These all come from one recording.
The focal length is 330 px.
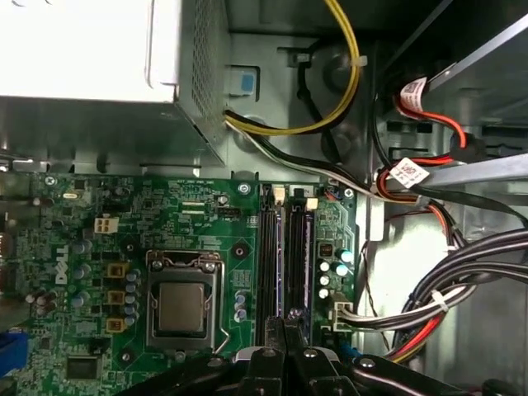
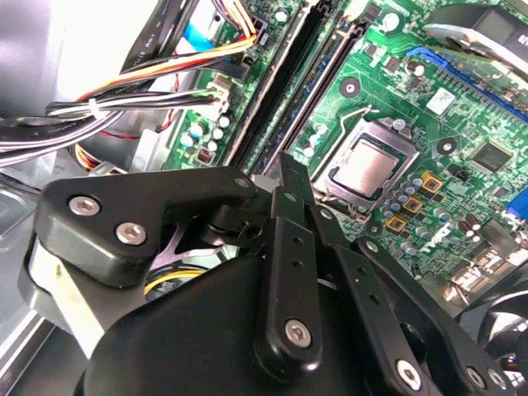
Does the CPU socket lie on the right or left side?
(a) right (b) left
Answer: a
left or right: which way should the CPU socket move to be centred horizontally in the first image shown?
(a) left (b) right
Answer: b
